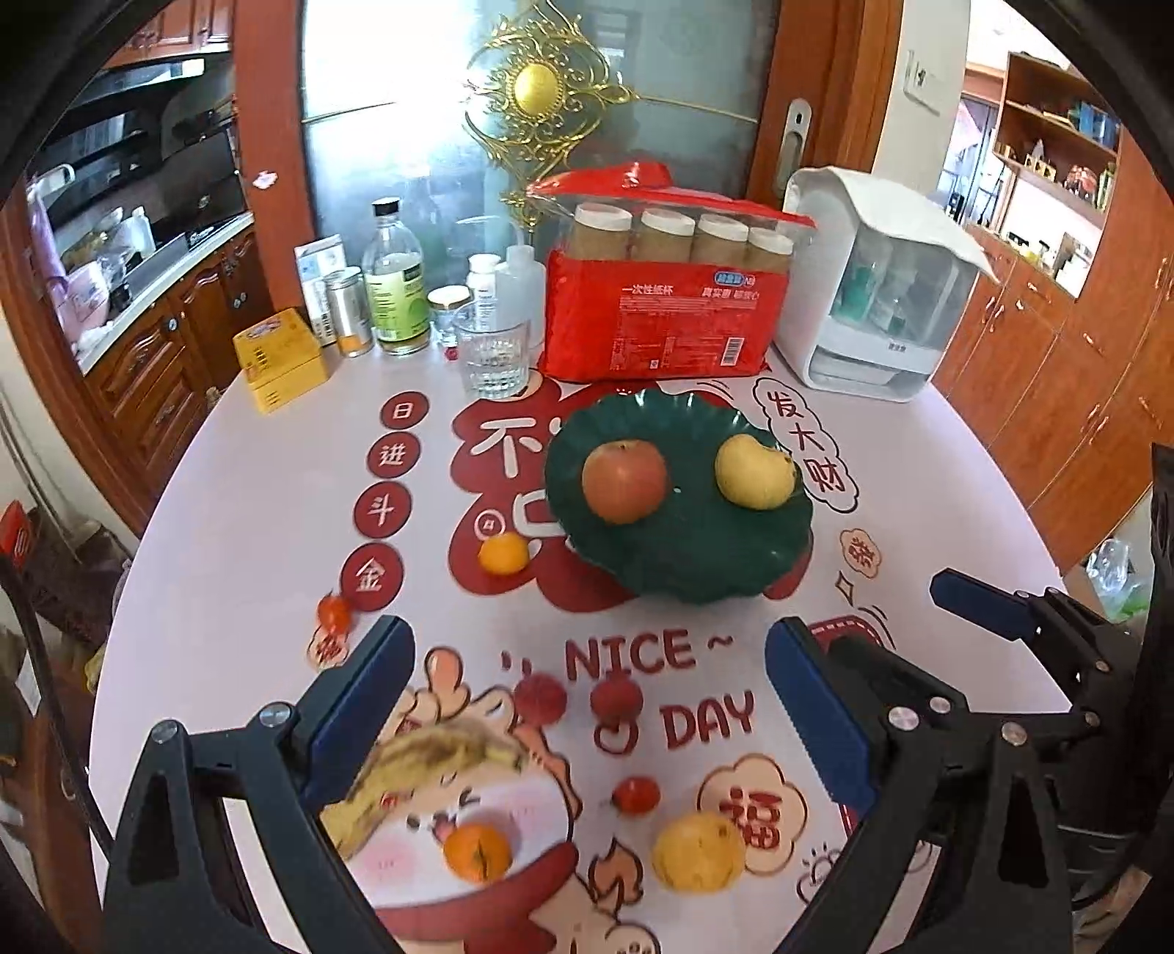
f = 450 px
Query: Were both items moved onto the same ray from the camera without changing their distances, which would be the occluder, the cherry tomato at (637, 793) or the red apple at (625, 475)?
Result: The cherry tomato.
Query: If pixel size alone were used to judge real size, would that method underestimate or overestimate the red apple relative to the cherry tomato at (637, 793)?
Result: Underestimate.
